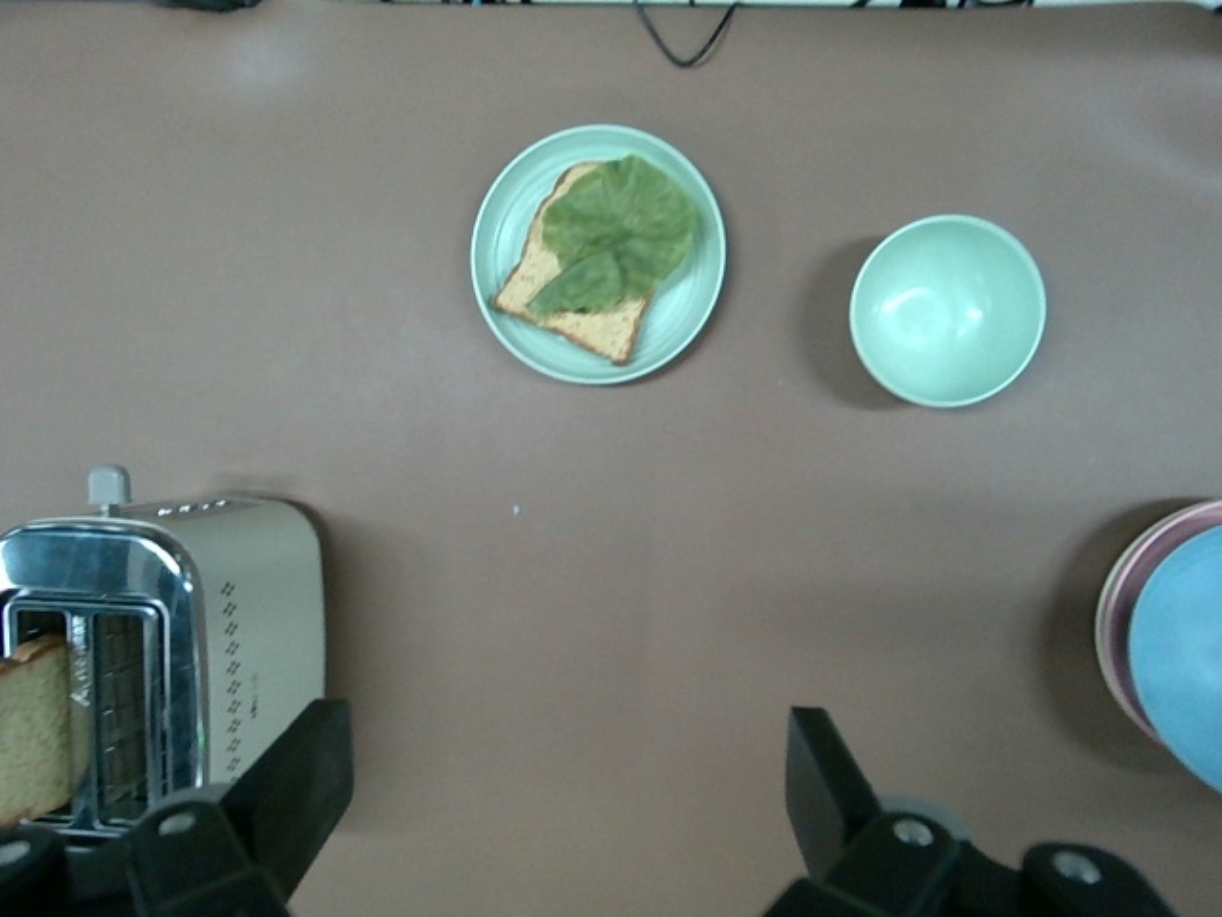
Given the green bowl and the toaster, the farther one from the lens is the green bowl.
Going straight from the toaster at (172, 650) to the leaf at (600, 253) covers 0.397m.
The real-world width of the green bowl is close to 0.138m.
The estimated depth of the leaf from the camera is 0.563m.
